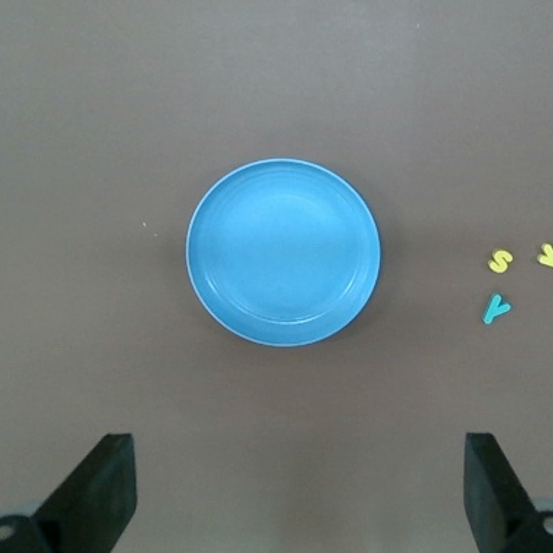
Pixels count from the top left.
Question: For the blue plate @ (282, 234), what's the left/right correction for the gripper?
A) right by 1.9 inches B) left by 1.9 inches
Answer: B

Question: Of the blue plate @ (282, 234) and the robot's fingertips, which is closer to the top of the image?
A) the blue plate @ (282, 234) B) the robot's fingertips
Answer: A

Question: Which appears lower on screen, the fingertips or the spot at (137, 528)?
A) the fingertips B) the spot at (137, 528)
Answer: B

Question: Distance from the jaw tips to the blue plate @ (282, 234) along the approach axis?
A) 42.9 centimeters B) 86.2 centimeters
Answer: A

